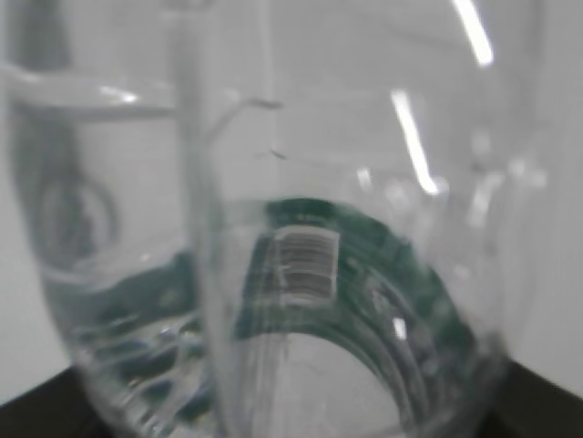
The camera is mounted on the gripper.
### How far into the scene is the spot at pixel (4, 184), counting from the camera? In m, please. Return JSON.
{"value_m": 0.305}

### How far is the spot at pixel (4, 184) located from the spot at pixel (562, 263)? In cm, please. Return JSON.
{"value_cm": 34.8}

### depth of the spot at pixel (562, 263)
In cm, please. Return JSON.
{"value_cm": 24.1}

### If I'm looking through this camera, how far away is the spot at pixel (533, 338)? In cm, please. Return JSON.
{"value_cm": 24.3}

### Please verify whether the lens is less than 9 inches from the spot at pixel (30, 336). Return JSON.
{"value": false}

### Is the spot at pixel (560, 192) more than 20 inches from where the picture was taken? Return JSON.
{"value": false}

